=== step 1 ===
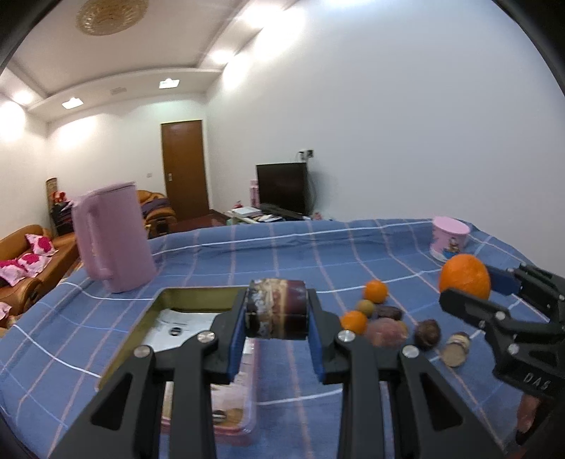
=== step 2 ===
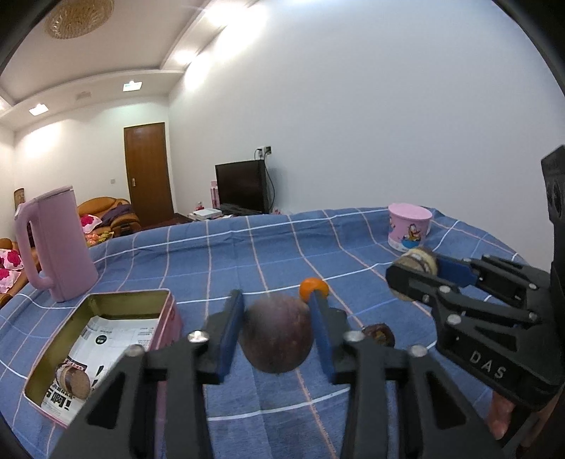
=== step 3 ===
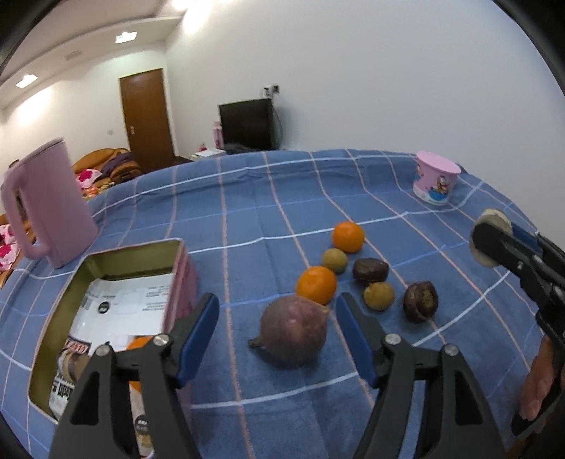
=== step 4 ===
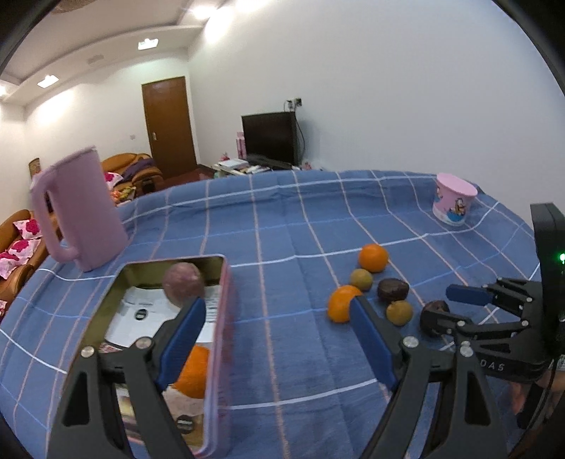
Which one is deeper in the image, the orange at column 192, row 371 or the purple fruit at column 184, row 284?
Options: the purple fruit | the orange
the purple fruit
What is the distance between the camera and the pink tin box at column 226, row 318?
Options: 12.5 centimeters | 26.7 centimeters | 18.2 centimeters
18.2 centimeters
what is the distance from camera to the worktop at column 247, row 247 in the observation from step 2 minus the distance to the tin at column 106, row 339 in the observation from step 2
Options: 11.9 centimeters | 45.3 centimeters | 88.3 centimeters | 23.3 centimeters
23.3 centimeters
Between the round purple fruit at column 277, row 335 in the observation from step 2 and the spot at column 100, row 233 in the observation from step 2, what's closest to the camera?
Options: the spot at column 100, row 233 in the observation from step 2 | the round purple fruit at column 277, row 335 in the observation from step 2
the round purple fruit at column 277, row 335 in the observation from step 2
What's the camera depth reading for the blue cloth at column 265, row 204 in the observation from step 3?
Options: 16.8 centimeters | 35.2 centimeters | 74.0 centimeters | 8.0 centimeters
35.2 centimeters
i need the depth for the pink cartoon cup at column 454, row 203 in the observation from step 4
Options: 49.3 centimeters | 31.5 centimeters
31.5 centimeters
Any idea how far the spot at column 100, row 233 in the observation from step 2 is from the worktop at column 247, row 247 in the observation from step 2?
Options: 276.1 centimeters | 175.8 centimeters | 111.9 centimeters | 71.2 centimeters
276.1 centimeters
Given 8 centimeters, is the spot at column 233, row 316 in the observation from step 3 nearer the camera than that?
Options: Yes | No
No
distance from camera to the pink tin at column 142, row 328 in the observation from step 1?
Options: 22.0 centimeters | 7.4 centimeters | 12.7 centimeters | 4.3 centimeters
22.0 centimeters
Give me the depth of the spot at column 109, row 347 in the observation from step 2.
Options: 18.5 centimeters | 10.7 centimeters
18.5 centimeters
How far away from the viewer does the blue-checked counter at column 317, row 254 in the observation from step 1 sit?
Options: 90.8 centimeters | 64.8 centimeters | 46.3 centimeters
46.3 centimeters
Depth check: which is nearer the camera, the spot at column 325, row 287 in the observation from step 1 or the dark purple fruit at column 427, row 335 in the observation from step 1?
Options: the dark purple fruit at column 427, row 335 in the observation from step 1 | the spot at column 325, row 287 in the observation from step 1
the dark purple fruit at column 427, row 335 in the observation from step 1
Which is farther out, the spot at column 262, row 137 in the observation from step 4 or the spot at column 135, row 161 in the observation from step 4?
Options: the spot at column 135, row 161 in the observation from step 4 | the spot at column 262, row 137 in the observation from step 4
the spot at column 135, row 161 in the observation from step 4
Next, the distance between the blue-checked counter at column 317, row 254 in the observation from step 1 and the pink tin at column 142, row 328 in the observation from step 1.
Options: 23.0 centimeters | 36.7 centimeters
36.7 centimeters
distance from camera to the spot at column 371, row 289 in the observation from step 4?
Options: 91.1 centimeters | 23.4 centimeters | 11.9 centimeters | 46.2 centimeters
23.4 centimeters
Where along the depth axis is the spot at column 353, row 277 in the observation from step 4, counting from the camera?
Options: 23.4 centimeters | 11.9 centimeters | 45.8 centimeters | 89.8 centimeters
23.4 centimeters
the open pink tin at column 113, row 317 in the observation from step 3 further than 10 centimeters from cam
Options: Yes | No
Yes
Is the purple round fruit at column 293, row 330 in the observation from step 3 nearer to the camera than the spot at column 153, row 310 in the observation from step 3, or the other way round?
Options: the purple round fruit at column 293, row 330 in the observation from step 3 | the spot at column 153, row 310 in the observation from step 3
the purple round fruit at column 293, row 330 in the observation from step 3
